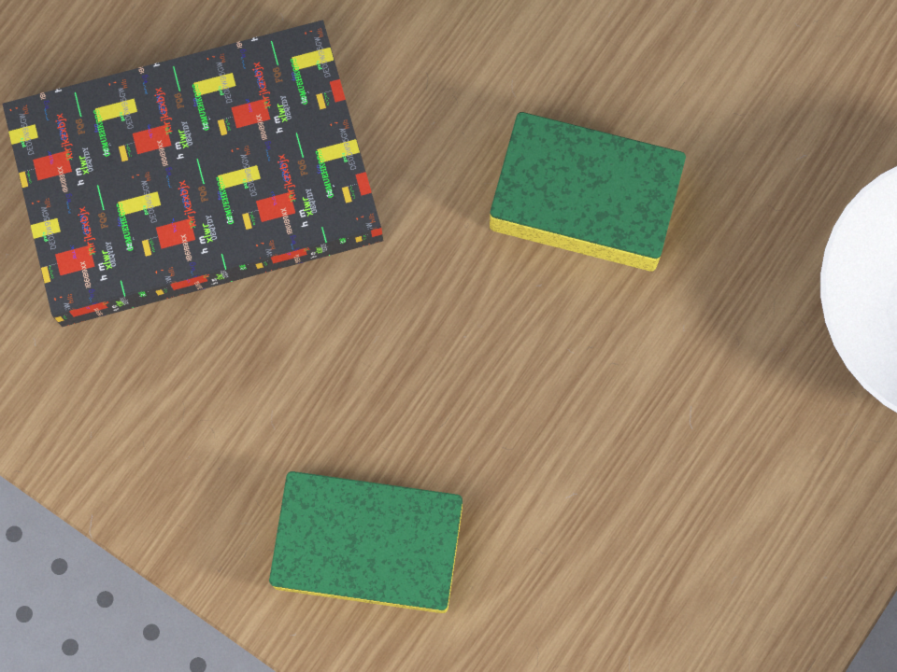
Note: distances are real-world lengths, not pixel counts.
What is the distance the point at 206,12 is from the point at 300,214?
168 mm

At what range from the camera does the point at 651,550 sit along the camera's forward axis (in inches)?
45.26

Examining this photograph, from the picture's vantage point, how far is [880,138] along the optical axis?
1.211m

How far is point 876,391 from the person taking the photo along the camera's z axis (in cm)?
112.6

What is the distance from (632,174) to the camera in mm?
1169

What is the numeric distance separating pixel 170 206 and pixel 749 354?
1.246 ft

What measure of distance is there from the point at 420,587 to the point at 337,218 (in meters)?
0.238

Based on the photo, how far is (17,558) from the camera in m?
1.915

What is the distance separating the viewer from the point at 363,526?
1128mm

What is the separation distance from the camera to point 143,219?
117.1cm

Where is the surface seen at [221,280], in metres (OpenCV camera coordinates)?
(-0.145, -0.036, 1.184)

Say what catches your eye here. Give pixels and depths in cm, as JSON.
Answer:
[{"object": "book", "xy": [191, 174], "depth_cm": 117.7}]

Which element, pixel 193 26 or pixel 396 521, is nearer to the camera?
pixel 396 521

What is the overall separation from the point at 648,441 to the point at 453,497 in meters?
0.132

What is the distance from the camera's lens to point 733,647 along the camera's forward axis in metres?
1.135

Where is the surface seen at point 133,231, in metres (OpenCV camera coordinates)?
(-0.199, -0.066, 1.169)
